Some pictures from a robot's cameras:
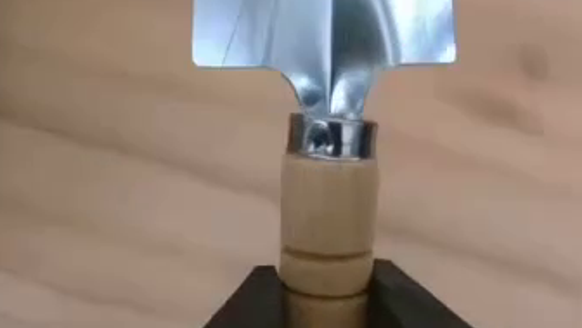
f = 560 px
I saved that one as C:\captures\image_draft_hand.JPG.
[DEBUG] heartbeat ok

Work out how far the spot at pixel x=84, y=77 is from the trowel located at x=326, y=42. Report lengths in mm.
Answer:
152
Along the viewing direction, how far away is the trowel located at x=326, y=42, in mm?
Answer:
94
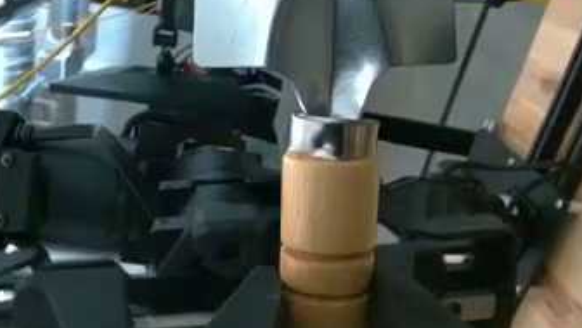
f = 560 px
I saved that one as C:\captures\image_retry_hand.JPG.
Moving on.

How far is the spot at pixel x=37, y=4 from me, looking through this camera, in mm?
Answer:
3695
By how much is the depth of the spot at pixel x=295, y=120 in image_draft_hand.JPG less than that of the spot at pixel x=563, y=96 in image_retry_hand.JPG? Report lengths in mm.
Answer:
515
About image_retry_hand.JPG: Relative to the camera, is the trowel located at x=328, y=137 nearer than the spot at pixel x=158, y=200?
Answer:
Yes.
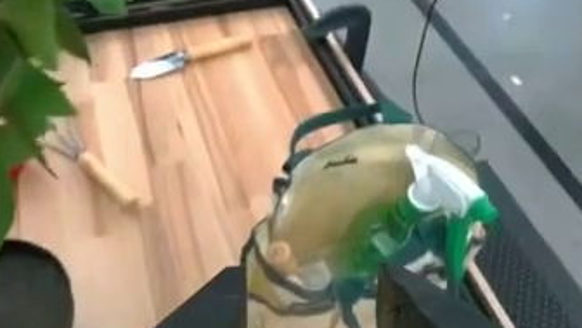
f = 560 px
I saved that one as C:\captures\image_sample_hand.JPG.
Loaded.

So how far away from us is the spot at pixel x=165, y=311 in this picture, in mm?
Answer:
504
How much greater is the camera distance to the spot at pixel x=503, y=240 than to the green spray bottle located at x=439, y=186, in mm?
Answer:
373
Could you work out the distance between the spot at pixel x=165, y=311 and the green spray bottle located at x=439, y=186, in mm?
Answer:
267
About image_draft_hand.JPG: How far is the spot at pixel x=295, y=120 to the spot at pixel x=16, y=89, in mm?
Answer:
169
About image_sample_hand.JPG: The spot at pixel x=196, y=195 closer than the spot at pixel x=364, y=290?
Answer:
No.
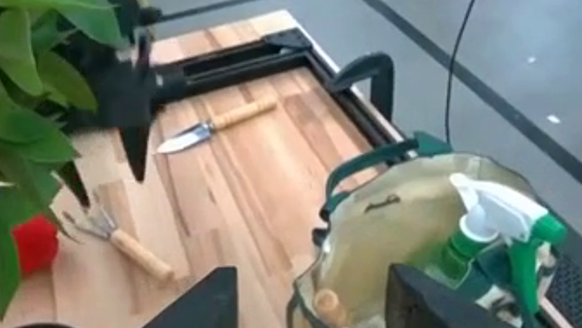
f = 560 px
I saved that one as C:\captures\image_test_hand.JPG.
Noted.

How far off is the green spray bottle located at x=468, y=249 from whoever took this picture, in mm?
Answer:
407
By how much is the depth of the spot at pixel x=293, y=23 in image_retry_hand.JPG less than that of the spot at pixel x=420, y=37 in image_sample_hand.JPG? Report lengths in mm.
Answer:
2183
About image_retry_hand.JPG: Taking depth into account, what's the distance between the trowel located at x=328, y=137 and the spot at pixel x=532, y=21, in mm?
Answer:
2428
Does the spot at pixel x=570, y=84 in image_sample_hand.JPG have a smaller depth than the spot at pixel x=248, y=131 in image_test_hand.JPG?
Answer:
No.
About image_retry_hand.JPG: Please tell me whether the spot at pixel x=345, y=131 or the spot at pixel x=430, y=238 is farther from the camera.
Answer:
spot at pixel x=430, y=238
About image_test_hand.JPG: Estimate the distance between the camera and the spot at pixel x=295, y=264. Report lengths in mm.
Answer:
558
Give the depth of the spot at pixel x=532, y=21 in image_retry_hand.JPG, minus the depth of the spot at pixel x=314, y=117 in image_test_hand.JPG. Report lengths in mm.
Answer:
1524
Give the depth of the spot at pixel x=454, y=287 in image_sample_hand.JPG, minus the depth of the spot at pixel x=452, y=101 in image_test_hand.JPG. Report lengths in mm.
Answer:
-1771
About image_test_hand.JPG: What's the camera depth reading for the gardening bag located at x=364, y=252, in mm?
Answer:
439
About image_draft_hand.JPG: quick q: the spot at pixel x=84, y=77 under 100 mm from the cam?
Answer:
No.
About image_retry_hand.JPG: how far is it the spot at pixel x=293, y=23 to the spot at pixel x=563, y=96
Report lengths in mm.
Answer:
594
